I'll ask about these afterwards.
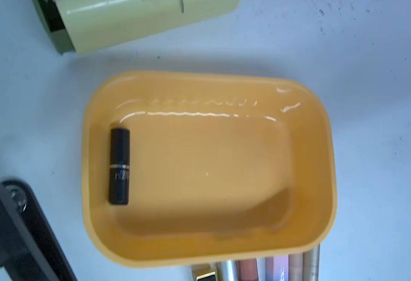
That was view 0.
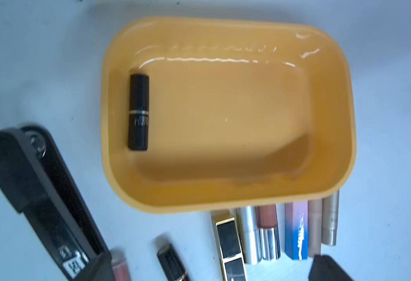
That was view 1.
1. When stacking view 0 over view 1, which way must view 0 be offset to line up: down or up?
up
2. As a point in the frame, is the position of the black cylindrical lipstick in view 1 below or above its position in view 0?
above
